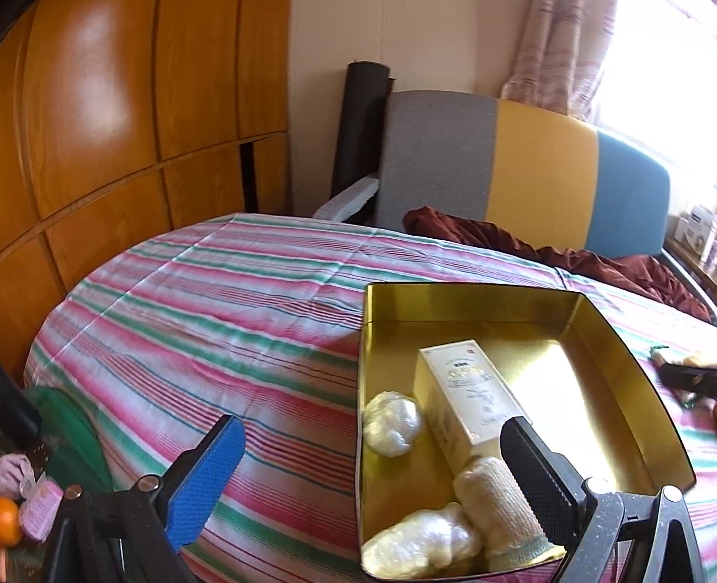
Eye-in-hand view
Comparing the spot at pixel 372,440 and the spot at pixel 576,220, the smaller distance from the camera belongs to the spot at pixel 372,440.
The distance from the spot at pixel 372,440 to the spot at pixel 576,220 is 40.9 inches.
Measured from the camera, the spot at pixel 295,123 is 50.2 inches away.
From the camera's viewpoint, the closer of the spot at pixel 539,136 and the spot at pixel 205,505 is the spot at pixel 205,505.
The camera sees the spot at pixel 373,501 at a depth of 7.0 inches.
